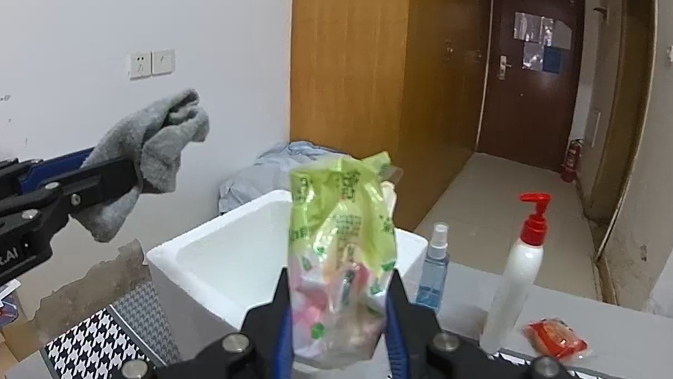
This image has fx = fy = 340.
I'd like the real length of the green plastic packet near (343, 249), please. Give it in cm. Around 7.1 cm, longest side.
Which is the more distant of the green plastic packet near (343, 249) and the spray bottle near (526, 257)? The spray bottle is the more distant one.
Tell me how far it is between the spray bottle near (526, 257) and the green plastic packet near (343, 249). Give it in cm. Close to 27.6 cm.
